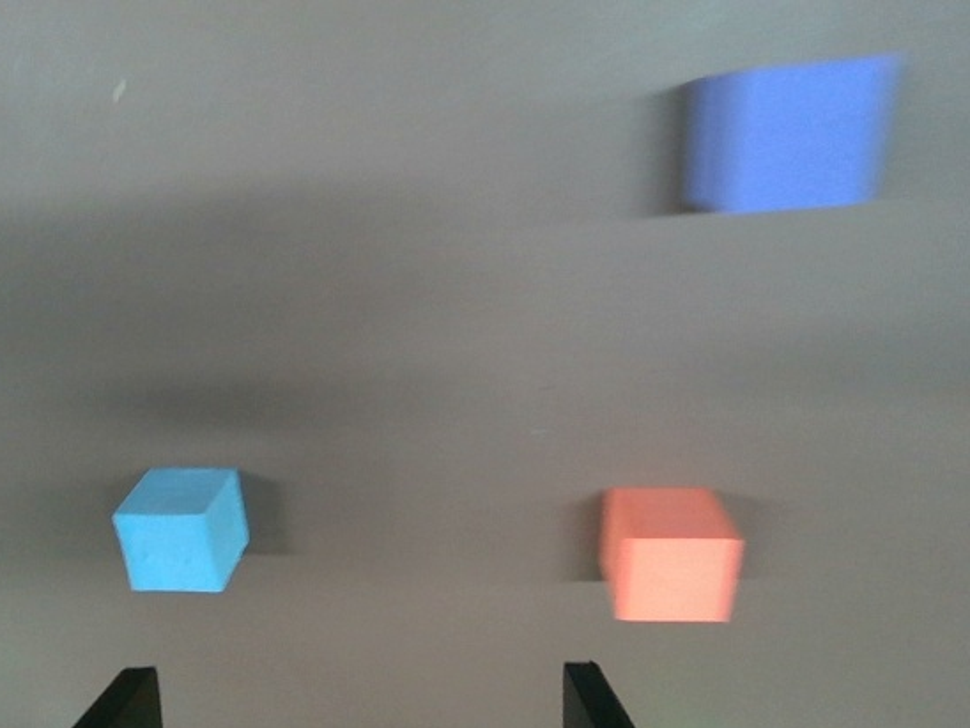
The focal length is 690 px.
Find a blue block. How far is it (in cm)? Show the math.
Pixel: (790, 137)
Opposite edges: (787, 66), (797, 207)
Span in pixels = √((797 - 787)² + (207 - 66)²) = 141 px
Physical span ≈ 6.2 cm
Distance from the camera = focal length × physical span / span in pixels = 690 × 6.2 / 141 = 30.3 cm
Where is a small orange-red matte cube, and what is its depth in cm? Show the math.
Pixel: (669, 539)
Opposite edges: (600, 554), (740, 554)
Span in pixels = 740 - 600 = 140 px
Physical span ≈ 8.5 cm
Distance from the camera = focal length × physical span / span in pixels = 690 × 8.5 / 140 = 41.9 cm
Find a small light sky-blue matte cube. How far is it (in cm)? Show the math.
Pixel: (181, 521)
Opposite edges: (115, 529), (246, 529)
Span in pixels = 246 - 115 = 131 px
Physical span ≈ 8.7 cm
Distance from the camera = focal length × physical span / span in pixels = 690 × 8.7 / 131 = 45.8 cm
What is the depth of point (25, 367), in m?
0.450
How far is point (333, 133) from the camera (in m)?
0.370
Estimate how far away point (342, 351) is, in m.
0.423
